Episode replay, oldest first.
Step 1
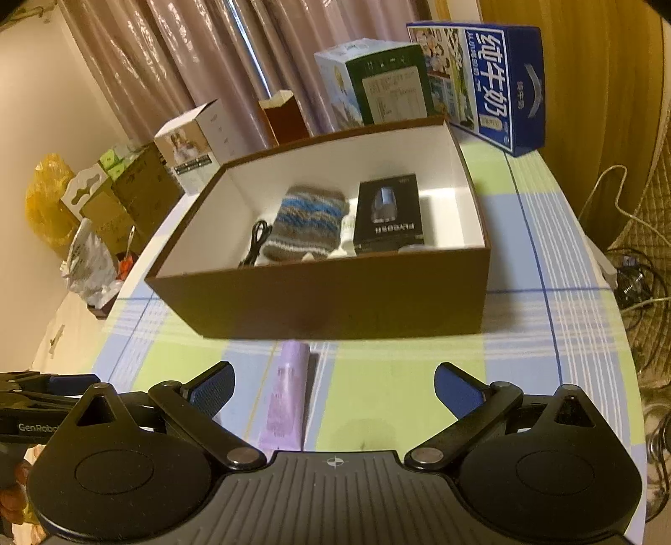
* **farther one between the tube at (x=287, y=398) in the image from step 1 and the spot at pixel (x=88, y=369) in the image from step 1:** spot at pixel (x=88, y=369) in the image from step 1
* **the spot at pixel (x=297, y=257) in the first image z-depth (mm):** 381
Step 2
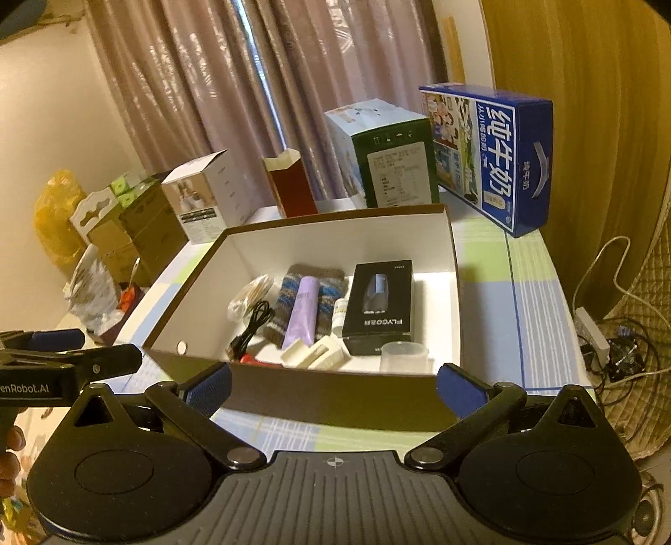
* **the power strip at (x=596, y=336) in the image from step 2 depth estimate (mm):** 504
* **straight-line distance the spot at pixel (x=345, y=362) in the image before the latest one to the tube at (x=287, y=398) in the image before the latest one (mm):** 68
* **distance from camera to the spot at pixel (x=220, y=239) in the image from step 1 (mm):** 434
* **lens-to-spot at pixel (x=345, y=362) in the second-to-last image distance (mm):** 306
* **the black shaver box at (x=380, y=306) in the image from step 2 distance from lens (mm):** 369
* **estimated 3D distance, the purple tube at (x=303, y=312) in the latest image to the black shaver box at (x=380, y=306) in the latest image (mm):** 104
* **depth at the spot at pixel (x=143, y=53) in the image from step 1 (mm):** 1039
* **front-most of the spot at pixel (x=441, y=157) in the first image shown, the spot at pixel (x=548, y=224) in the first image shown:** spot at pixel (x=548, y=224) in the first image shown
